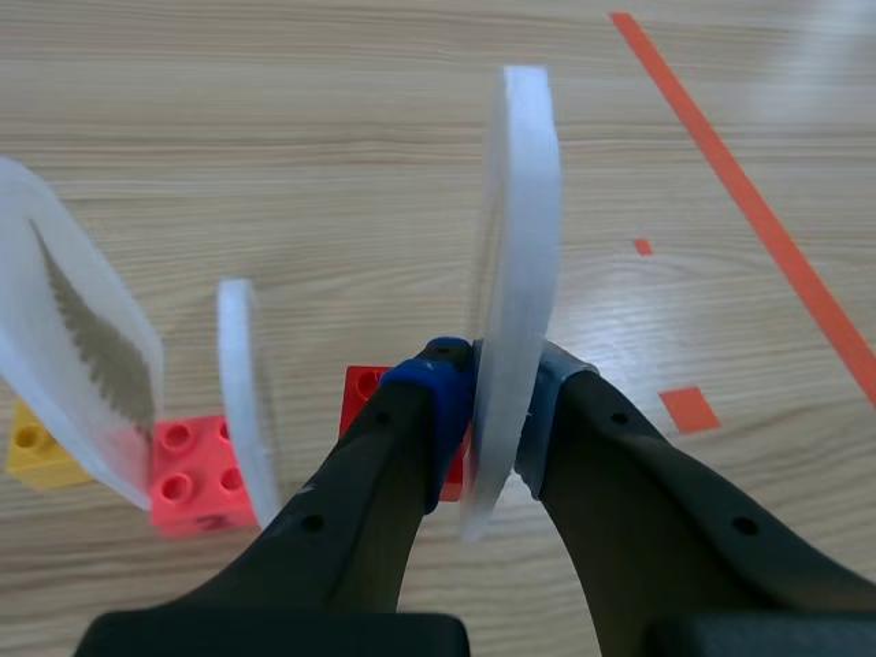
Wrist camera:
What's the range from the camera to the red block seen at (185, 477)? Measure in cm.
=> 15.6
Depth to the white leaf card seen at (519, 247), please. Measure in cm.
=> 8.6
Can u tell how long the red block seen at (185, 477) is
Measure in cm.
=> 3.4
